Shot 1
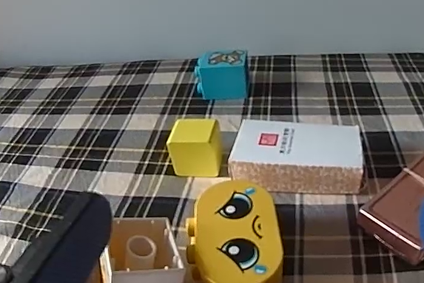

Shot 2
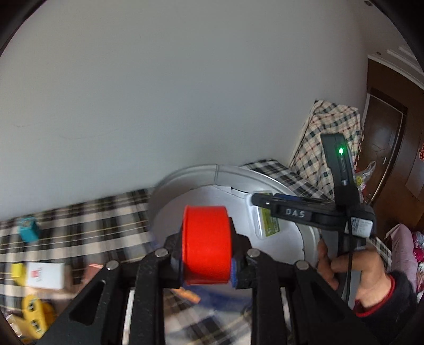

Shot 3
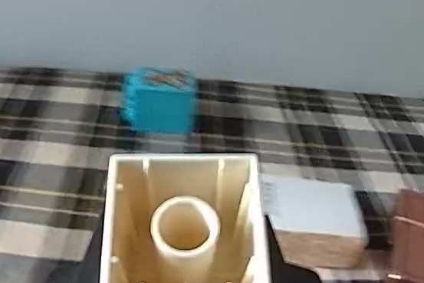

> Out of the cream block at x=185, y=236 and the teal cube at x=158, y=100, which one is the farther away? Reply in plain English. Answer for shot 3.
Between the cream block at x=185, y=236 and the teal cube at x=158, y=100, the more distant from the lens is the teal cube.
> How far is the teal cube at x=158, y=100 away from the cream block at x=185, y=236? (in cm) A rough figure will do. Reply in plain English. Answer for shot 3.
Taking depth into account, the teal cube at x=158, y=100 and the cream block at x=185, y=236 are 19 centimeters apart.
